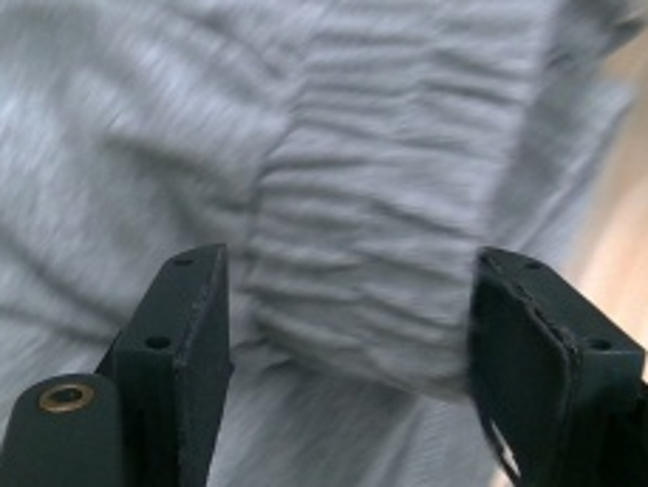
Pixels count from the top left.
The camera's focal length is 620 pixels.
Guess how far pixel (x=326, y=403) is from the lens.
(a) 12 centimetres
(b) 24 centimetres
(a) 12 centimetres
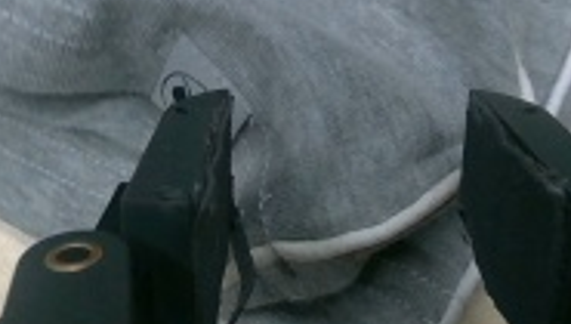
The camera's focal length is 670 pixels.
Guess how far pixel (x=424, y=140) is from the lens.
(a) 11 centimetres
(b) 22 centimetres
(a) 11 centimetres
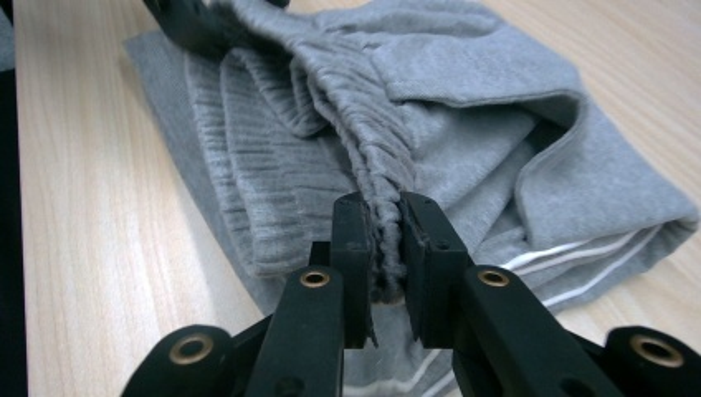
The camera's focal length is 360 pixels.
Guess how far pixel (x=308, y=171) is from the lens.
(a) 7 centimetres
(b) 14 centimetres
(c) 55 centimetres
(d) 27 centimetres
(b) 14 centimetres
